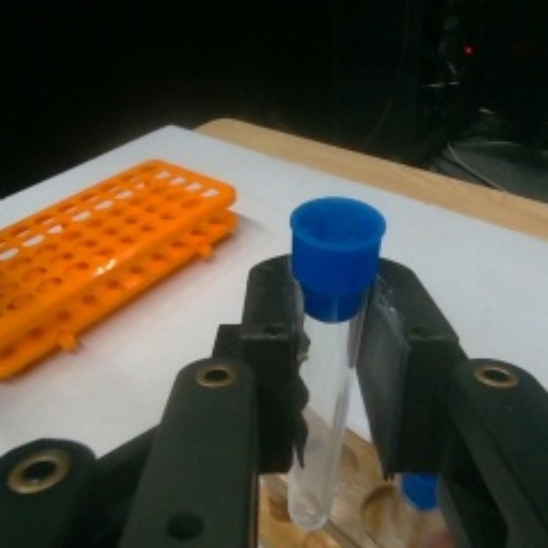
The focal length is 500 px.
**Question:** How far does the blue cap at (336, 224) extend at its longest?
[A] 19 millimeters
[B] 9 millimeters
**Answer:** A

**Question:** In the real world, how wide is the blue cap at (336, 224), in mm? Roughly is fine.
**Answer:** 12 millimeters

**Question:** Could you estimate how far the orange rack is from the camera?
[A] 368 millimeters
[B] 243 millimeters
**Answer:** A

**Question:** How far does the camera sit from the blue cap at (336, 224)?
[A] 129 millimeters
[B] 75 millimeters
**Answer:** B

